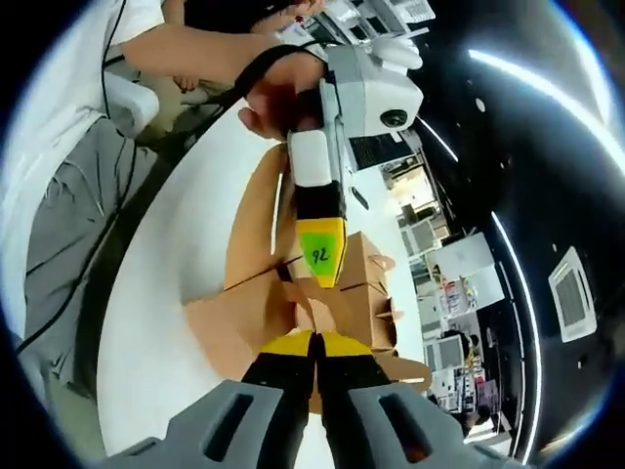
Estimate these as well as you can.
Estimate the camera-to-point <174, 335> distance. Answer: Point <174, 335> sits about 0.13 m away.
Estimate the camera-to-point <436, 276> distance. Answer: Point <436, 276> sits about 3.22 m away.
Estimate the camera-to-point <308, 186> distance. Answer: Point <308, 186> sits about 0.12 m away.
